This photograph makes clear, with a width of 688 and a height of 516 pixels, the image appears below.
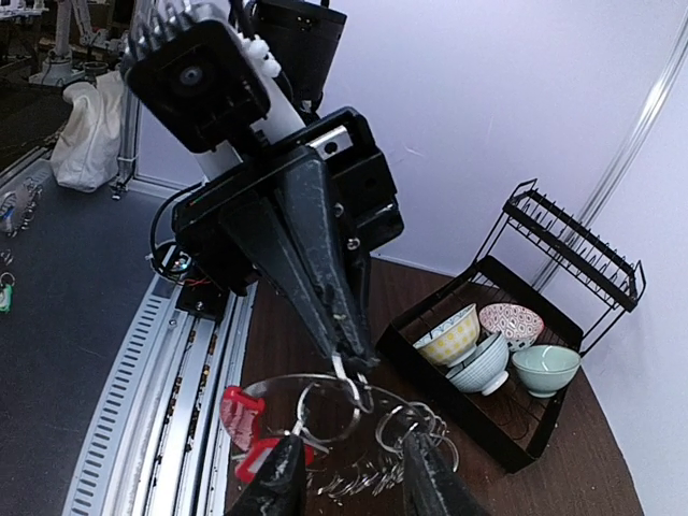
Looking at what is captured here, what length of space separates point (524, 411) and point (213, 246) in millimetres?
552

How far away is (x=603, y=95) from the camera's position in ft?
1.940

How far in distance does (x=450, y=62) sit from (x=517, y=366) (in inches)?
20.67

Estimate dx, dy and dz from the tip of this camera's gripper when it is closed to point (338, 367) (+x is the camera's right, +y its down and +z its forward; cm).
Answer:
(-0.5, -2.1, 1.6)

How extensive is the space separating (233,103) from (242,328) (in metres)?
0.417

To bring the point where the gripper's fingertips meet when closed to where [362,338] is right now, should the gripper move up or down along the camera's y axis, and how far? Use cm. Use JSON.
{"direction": "up", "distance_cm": 2.8}

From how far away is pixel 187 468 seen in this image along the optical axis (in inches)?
12.24

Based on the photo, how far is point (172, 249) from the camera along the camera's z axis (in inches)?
21.57

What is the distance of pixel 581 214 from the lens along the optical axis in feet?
2.518

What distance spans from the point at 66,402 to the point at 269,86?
1.313 feet

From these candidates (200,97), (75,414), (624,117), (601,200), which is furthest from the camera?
(601,200)

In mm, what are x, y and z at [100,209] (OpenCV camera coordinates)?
(-447, -82, 550)

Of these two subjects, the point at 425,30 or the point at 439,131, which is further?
the point at 439,131

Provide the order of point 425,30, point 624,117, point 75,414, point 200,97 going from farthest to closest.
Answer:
point 624,117, point 425,30, point 75,414, point 200,97

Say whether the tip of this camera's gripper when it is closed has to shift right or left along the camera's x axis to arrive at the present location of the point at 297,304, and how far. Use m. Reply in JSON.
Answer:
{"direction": "left", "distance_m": 0.018}

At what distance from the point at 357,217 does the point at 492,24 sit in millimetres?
579

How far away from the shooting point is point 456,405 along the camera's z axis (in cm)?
44.3

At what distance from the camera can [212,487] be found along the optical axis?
0.305 meters

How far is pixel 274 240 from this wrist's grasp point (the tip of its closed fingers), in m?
0.075

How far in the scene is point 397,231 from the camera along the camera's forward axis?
0.187 meters

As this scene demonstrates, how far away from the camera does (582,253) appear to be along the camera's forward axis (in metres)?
0.734

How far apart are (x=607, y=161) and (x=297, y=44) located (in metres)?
0.820

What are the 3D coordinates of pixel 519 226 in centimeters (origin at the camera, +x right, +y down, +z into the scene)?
(34.7, -5.8, 68.6)

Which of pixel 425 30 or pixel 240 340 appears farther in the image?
pixel 425 30

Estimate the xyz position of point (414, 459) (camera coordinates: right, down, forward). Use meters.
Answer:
(0.016, 0.050, 0.078)

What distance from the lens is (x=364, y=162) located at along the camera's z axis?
0.163 metres

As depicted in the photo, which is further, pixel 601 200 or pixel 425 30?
pixel 601 200
